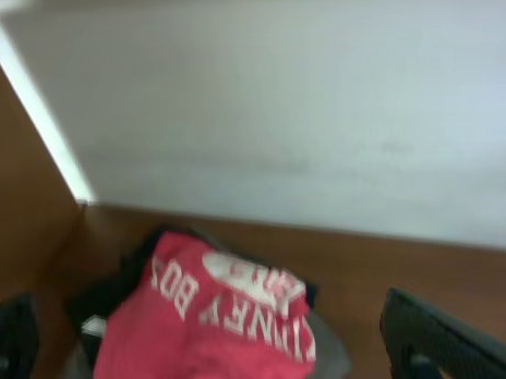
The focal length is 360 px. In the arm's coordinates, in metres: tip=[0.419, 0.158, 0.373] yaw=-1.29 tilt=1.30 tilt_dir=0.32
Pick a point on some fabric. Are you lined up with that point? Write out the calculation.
Fabric: at (209, 324)
Going straight down, the gripper lands: below the image
Error right in the image ≈ -0.037 m
Error up in the image ≈ 0.120 m
Image right, in the arm's axes = (cos(yaw), sin(yaw)) = (cos(-1.29), sin(-1.29)) = (0.277, -0.961)
Image up, in the arm's axes = (-sin(yaw), cos(yaw)) = (0.961, 0.277)
Move = error right × image right + error up × image up = -0.037 × (0.277, -0.961) + 0.120 × (0.961, 0.277) = (0.105, 0.069) m
Goal = tip + move = (0.419, 0.158) + (0.105, 0.069) = (0.524, 0.227) m
Length of the move = √(0.105² + 0.069²) = 0.126 m
Lined up (within 0.02 m)? 0.126 ≥ 0.02, so no
